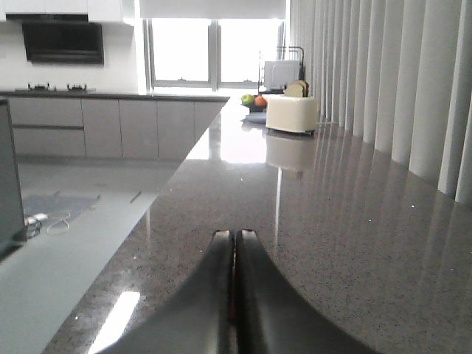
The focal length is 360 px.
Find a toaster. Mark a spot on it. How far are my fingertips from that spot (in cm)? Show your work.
Where the fingertips would meet: pixel (236, 255), depth ~ 12.0 cm
Toaster: pixel (293, 113), depth ~ 156.3 cm
Ahead = object depth - fingertip depth = 156.3 - 12.0 = 144.3 cm
Right of the fingertips ~ 24.6 cm
Down from the fingertips ~ -24.8 cm
Total distance = sqrt(ahead**2 + right**2 + down**2) = sqrt(144.3**2 + 24.6**2 + (-24.8)**2) = 148.5 cm
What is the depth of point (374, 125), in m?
1.406
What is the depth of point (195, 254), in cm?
55.1
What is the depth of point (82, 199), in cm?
326.1
